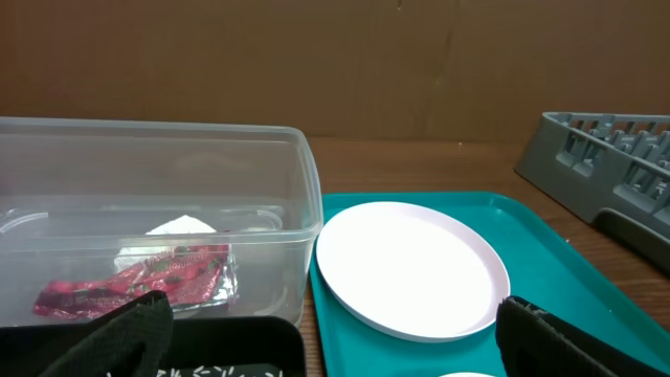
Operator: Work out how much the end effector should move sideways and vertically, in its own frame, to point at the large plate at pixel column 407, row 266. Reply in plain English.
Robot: In the end effector's frame, pointing the fingers straight at the large plate at pixel column 407, row 266 calls for a shift of 7.3 cm right and 15.0 cm down.
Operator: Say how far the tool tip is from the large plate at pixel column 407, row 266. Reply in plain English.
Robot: From the end effector fingertips to the large plate it is 26.4 cm.
